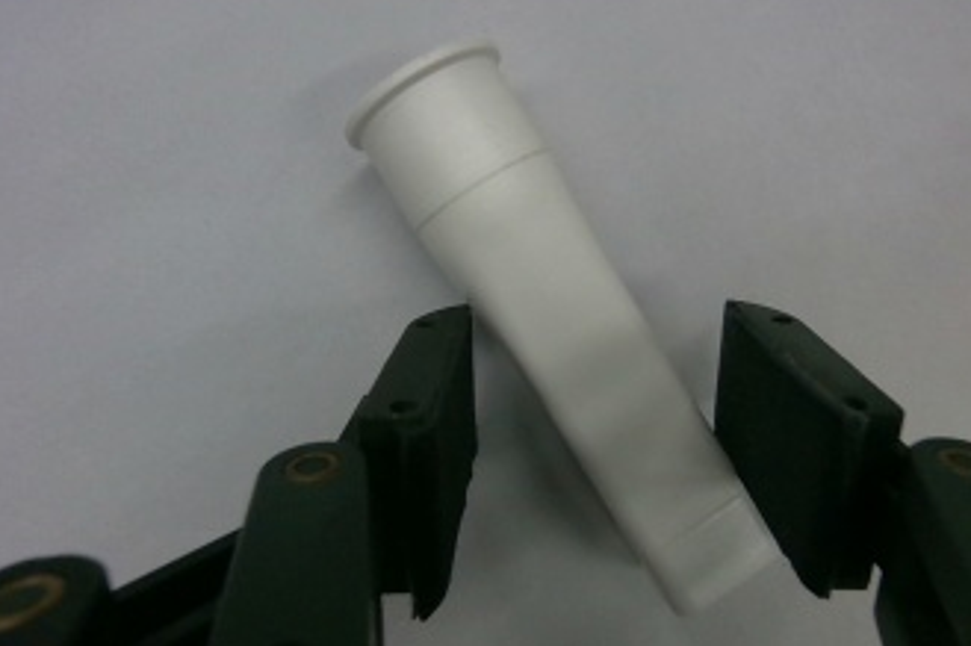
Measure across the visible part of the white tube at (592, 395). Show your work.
True size ≈ 9.0 cm
Edge pixels: (405, 65), (711, 604)
Size in pixels = √((711 - 405)² + (604 - 65)²) = 620 px
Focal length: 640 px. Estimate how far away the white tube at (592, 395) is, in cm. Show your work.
Distance = focal length · true size / size in pixels = 640 · 9.0 / 620 = 9.3 cm
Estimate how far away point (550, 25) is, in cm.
11.6
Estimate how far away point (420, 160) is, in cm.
8.9
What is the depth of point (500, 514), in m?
0.111
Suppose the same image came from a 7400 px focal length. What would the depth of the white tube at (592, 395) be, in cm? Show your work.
Distance = focal length · true size / size in pixels = 7400 · 9.0 / 620 = 107.4 cm
